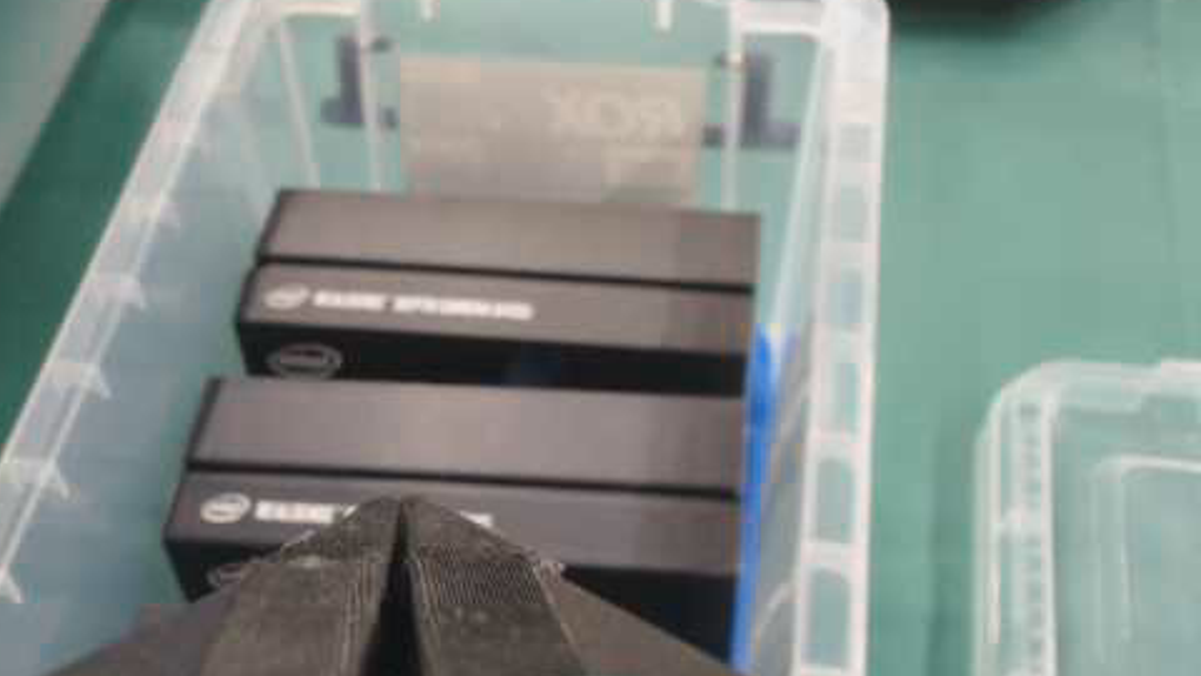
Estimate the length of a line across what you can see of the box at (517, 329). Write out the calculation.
True size ≈ 14.4 cm
Edges: (238, 318), (748, 339)
Apparent size = √((748 - 238)² + (339 - 318)²) = 510 px
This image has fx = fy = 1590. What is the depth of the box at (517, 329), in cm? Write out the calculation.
Depth = focal length · true size / apparent size = 1590 · 14.4 / 510 = 44.9 cm
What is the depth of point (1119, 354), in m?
0.570
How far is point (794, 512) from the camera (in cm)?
35.5
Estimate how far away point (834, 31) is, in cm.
44.5
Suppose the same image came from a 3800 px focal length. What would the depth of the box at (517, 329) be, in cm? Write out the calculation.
Depth = focal length · true size / apparent size = 3800 · 14.4 / 510 = 107.3 cm
